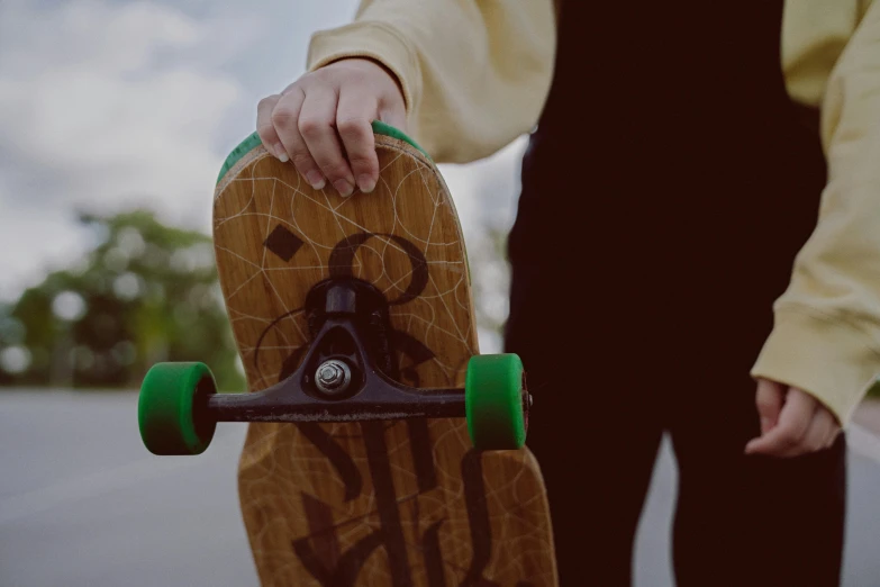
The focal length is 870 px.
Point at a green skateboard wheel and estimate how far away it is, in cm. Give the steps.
Position in the image: (496, 402)
Opposite edges: (492, 354), (498, 449)
Size in the image = √((498 - 492)² + (449 - 354)²) = 95 px
Physical size ≈ 6.5 cm
Distance from the camera = focal length × physical size / size in the image = 870 × 6.5 / 95 = 59.5 cm
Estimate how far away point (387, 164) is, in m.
0.645
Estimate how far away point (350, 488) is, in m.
0.755
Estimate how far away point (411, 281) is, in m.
0.687
